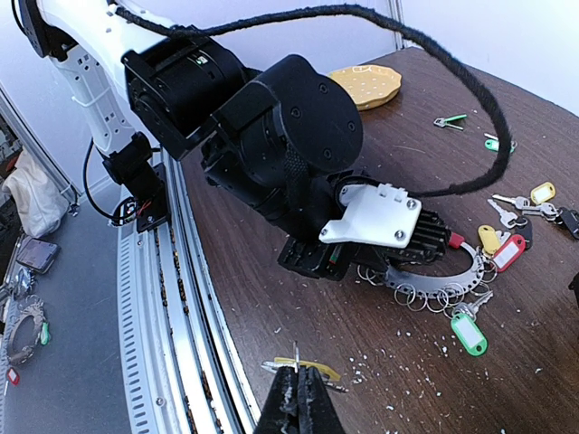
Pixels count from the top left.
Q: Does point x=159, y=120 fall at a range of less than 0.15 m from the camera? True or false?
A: false
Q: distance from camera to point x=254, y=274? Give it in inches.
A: roughly 14.8 in
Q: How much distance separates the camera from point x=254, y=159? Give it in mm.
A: roughly 183 mm
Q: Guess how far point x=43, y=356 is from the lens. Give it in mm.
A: roughly 359 mm
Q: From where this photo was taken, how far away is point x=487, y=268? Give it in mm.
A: roughly 290 mm
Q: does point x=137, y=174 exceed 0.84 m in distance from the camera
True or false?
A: false
